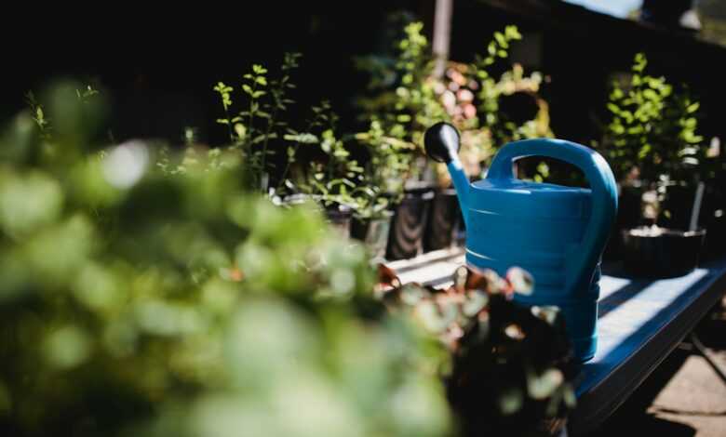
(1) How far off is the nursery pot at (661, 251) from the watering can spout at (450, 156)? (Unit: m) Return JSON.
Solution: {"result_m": 0.791}
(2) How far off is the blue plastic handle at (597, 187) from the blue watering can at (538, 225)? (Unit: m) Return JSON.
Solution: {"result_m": 0.112}
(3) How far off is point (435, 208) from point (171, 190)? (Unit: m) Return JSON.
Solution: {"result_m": 1.632}
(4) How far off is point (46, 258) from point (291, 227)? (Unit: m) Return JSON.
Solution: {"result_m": 0.225}
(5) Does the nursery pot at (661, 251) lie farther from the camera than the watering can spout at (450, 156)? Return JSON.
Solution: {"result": true}
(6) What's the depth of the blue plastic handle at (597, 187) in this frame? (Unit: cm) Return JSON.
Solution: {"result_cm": 117.1}
